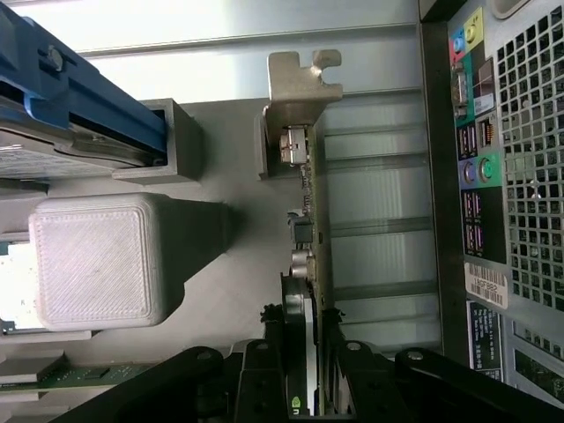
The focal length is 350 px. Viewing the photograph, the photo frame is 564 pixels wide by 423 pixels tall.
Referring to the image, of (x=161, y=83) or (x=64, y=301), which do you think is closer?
(x=64, y=301)

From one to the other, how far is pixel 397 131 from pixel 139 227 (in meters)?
0.182

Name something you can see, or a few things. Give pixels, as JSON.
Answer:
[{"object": "gpu", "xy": [310, 221]}]

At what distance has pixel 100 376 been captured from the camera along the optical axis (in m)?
0.199

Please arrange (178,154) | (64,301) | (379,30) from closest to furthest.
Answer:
(64,301) < (178,154) < (379,30)

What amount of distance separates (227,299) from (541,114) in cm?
18.0

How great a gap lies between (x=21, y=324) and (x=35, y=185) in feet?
0.264

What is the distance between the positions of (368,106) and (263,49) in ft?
0.241

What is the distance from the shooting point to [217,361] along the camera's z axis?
0.319 ft

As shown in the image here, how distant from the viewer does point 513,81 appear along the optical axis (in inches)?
5.78

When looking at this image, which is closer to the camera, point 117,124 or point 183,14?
point 117,124

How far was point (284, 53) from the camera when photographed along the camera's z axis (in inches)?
3.48

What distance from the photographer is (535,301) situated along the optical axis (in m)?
0.144

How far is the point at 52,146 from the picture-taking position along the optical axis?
0.111 meters

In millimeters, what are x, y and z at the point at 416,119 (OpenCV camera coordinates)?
(83, -59, 211)

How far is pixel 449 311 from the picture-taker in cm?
20.1

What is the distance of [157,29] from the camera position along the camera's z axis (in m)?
0.215

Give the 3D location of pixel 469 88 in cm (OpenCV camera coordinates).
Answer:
(9.8, -6.6, 17.8)
